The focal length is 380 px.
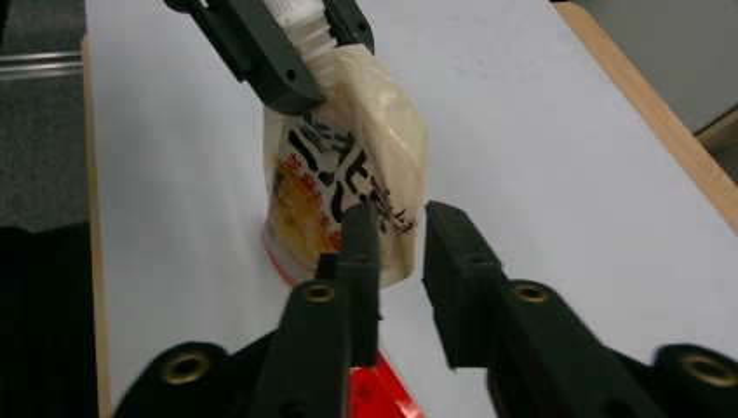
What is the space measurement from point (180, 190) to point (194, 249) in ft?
0.15

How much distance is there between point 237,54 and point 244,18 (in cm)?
1.2

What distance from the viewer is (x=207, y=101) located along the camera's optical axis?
300mm

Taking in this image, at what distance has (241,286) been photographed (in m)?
0.24

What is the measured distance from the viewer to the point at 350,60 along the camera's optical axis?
10.7 cm

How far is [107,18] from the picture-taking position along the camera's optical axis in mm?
321

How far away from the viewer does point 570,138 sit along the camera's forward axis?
1.186 feet

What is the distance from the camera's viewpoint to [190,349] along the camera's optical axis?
0.197 feet

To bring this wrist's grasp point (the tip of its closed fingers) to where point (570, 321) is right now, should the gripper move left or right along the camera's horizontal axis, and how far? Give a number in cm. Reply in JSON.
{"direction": "right", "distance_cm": 2.4}

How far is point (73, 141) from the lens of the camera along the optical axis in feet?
2.90

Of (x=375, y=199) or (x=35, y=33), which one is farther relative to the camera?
(x=35, y=33)

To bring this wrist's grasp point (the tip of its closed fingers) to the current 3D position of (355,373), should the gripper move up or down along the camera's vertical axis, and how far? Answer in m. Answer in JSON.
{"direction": "down", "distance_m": 0.086}

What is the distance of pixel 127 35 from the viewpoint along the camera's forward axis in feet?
1.04

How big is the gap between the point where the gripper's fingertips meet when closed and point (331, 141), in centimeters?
3.3

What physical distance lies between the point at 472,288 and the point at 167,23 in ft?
1.22

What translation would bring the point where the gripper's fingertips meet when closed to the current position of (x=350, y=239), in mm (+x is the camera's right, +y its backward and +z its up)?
(-13, 31, 0)

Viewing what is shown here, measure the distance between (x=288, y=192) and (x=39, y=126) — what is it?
1.05 meters

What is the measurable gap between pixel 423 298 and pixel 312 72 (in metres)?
0.18

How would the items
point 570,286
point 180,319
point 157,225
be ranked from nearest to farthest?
point 180,319
point 157,225
point 570,286

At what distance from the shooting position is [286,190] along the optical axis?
0.538 ft

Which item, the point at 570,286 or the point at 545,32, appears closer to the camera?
the point at 570,286

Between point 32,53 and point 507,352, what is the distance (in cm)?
138.4

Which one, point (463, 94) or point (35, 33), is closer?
point (463, 94)

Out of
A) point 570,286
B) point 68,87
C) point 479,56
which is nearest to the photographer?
point 570,286

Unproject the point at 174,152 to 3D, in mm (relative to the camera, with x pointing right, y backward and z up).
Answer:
(-140, -273, 41)

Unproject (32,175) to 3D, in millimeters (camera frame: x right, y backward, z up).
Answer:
(-738, -825, 73)

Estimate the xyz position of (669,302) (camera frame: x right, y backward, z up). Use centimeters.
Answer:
(23.5, -29.2, -7.3)
